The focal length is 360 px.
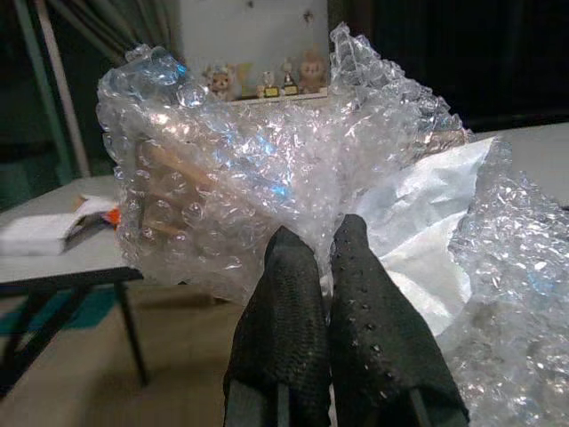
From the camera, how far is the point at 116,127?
98 millimetres

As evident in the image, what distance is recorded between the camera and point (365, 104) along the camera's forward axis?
0.114 meters

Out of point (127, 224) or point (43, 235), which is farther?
point (43, 235)

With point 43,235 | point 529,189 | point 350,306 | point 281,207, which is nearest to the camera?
point 350,306

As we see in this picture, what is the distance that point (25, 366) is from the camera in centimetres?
66.0

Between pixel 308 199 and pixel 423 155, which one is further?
pixel 423 155

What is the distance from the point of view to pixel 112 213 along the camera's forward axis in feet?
1.745

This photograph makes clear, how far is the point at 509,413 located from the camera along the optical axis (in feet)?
0.308

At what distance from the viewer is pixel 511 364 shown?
3.89 inches

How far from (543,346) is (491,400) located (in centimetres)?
2.2

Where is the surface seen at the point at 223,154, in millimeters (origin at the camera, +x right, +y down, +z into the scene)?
(-17, -16, 100)

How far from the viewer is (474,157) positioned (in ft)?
0.395

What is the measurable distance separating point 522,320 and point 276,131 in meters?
0.090

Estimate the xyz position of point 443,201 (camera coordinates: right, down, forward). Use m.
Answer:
(0.052, -0.004, 0.119)

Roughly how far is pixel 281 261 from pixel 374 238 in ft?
0.153

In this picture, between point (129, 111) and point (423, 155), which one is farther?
point (423, 155)

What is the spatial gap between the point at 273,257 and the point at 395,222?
0.053 m

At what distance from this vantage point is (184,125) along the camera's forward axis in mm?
100

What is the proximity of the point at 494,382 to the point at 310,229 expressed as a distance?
0.219 ft

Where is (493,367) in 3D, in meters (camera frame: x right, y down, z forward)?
(0.057, 0.043, 0.098)

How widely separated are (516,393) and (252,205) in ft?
0.286

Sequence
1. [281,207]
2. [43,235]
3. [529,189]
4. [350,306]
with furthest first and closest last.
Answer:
[43,235] → [529,189] → [281,207] → [350,306]

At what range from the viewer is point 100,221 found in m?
0.565
